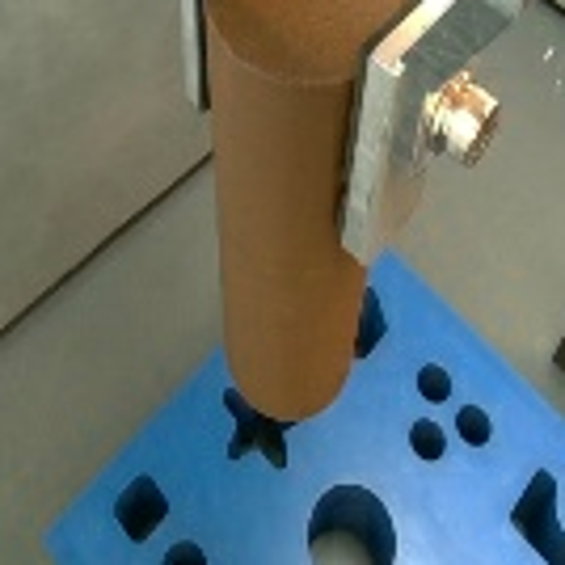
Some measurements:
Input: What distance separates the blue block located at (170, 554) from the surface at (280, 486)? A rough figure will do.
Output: 60 mm.
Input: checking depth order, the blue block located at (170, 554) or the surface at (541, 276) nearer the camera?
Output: The blue block located at (170, 554).
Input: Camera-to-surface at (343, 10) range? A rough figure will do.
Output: 127 mm.
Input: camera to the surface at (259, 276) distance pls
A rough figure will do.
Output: 157 mm.
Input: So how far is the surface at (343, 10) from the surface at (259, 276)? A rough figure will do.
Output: 52 mm.
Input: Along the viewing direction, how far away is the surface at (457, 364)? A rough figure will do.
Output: 372 mm.
